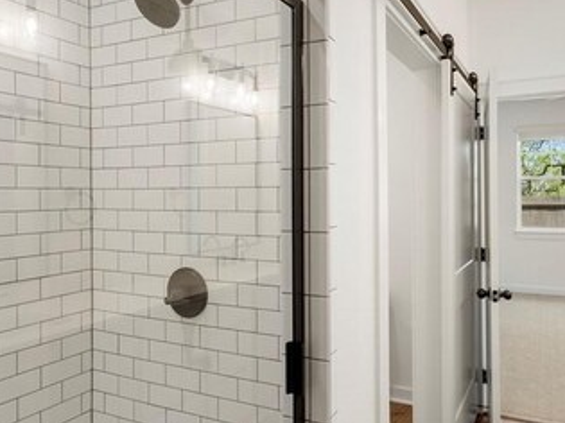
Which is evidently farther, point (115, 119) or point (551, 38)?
point (551, 38)

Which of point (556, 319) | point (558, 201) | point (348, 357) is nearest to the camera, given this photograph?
point (348, 357)

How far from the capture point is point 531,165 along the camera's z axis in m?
6.07

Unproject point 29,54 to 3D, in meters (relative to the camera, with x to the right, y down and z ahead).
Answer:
(-0.41, -0.26, 0.83)

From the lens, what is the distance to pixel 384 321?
1.40 meters

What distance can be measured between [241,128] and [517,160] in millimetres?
5996

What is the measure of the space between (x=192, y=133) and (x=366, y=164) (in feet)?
1.75

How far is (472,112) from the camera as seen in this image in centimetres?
269

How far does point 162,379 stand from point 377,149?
32.9 inches

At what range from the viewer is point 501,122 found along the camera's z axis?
6.02 metres

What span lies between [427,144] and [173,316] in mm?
1619

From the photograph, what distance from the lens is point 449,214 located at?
216 centimetres

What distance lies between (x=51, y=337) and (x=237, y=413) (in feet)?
1.50

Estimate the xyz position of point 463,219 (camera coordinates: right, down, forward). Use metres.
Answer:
(0.99, 0.04, 2.46)

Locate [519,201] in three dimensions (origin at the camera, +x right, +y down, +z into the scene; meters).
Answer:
(3.26, -0.14, 6.13)

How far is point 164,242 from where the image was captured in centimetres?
104

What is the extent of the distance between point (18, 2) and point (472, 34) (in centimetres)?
284

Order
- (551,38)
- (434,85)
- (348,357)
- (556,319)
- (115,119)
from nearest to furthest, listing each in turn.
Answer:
1. (115,119)
2. (348,357)
3. (434,85)
4. (551,38)
5. (556,319)

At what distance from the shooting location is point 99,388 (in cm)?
106

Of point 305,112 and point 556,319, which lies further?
point 556,319

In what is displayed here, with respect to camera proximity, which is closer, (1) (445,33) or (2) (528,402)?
(1) (445,33)

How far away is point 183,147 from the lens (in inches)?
41.2

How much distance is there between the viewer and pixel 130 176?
1.01 m
